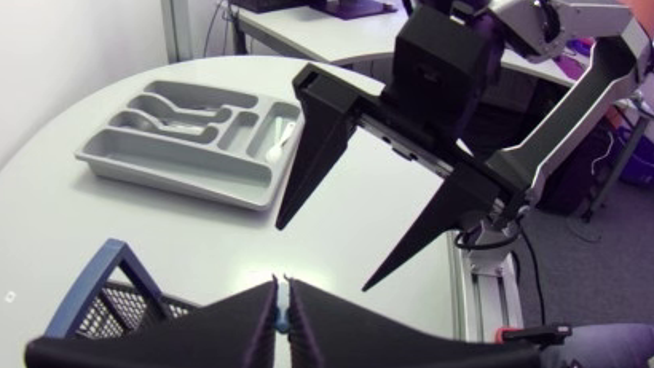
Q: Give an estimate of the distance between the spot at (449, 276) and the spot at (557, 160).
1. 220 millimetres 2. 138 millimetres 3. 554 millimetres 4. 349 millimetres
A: 1.
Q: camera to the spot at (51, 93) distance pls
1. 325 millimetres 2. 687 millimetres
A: 2.
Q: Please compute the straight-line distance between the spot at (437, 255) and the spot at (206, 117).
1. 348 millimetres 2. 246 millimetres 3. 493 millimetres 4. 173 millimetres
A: 3.
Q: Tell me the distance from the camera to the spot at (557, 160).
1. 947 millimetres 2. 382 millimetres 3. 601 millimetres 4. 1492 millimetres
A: 2.
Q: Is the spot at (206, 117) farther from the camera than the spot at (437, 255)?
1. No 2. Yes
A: 2.
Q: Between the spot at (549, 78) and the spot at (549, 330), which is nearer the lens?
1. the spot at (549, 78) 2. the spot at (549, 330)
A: 2.
